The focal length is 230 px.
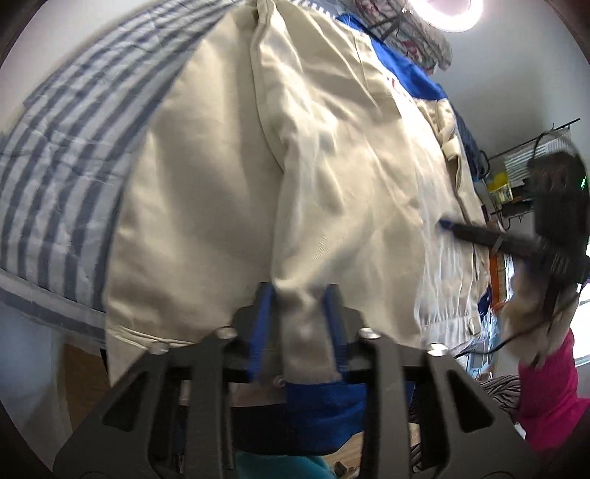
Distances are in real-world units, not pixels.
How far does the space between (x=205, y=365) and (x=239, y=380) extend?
14 millimetres

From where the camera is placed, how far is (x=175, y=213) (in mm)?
121

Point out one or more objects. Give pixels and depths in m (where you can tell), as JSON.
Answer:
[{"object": "bright ring lamp", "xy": [449, 14]}, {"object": "large beige jacket", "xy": [332, 165], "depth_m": 0.170}, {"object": "blue-striped bed", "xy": [66, 147]}]

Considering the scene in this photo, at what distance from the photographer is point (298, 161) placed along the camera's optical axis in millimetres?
141

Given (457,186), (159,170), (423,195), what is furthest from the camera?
(457,186)

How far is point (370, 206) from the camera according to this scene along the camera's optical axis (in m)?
0.17

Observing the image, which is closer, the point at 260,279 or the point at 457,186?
the point at 260,279

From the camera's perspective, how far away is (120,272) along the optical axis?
9.9 cm

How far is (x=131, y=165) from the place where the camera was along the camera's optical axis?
0.376 feet

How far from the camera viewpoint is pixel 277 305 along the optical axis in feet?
0.41

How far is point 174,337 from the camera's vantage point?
103 mm

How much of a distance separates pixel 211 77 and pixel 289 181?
0.12 metres

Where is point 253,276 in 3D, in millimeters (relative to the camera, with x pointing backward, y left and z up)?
(-137, 26, -25)

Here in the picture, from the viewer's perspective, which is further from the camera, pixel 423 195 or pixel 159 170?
pixel 423 195

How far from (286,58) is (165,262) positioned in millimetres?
209

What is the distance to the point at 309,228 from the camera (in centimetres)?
14.2

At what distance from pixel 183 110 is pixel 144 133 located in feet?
0.11

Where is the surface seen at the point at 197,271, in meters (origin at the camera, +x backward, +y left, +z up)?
(-0.119, 0.055, -0.021)
